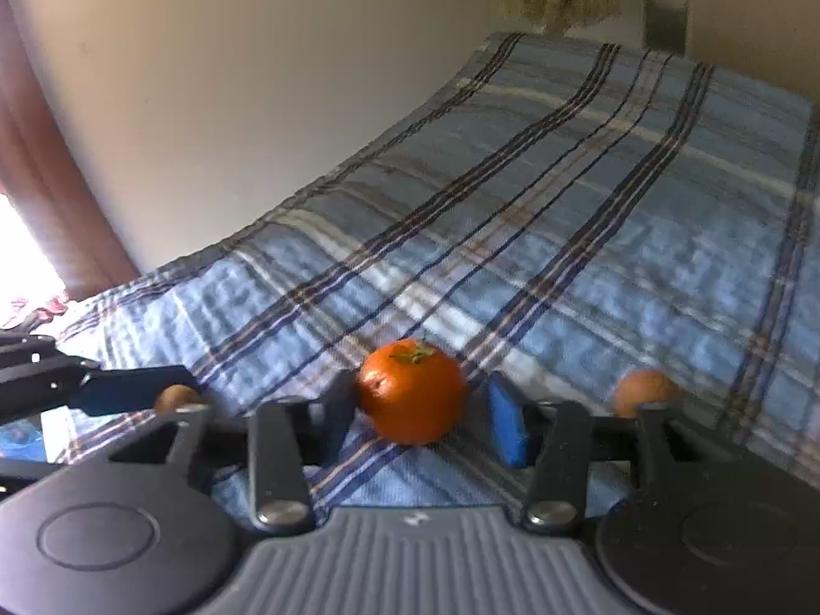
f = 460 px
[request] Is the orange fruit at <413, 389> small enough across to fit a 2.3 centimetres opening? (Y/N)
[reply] N
